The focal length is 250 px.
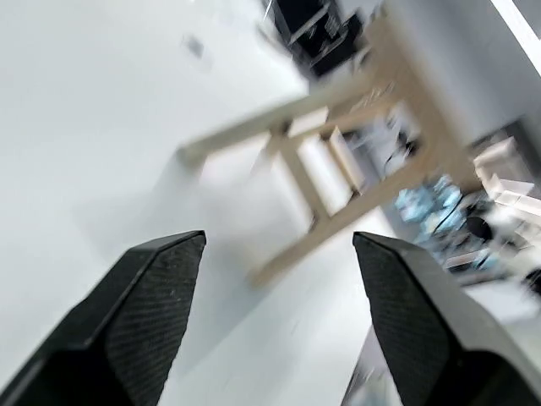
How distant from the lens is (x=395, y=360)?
70mm

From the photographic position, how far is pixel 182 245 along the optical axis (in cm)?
8.2

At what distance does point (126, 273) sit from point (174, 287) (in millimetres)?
19

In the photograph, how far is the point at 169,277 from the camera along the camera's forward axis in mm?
75

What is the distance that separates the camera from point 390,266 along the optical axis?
0.071m

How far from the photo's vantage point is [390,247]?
0.239ft

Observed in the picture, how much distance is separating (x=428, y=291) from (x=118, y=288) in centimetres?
6.9

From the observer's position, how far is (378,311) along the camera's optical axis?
81 millimetres

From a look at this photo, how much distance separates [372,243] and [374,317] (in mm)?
24

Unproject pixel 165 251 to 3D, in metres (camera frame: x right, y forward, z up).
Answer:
(-0.031, 0.071, -0.009)

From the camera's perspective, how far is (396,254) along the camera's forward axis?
0.069 m

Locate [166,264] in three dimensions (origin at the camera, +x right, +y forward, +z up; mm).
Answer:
(-31, 72, -12)

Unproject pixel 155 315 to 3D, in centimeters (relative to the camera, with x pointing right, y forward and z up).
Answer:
(-3.1, 6.7, -2.5)

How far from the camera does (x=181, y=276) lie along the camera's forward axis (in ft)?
0.275

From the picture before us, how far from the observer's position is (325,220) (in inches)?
9.43

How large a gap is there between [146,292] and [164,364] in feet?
0.084
